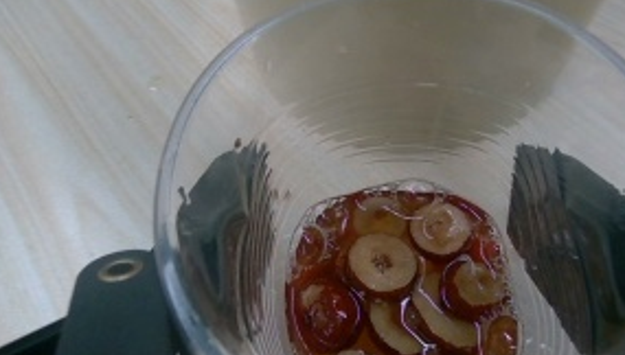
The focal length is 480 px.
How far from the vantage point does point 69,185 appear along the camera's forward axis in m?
0.181

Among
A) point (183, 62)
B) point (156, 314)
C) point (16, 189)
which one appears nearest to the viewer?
point (156, 314)

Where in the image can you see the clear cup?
(433,202)

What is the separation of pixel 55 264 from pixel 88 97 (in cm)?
7.2

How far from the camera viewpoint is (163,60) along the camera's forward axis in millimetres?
207

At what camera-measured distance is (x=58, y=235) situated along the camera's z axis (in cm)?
17.2

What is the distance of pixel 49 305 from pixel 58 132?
0.070m

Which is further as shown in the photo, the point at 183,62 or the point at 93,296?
the point at 183,62

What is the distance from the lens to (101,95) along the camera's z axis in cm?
20.1

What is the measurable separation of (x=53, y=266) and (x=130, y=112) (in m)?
0.064

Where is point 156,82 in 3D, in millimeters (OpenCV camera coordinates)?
(-65, -40, 202)

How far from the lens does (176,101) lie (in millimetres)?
195

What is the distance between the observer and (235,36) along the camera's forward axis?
8.25 inches

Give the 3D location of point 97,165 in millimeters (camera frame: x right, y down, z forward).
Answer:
(-80, -5, 184)

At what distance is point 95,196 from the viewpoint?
0.178m

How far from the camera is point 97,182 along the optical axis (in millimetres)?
181

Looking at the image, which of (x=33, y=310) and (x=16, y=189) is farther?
(x=16, y=189)

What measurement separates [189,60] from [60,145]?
2.39 inches
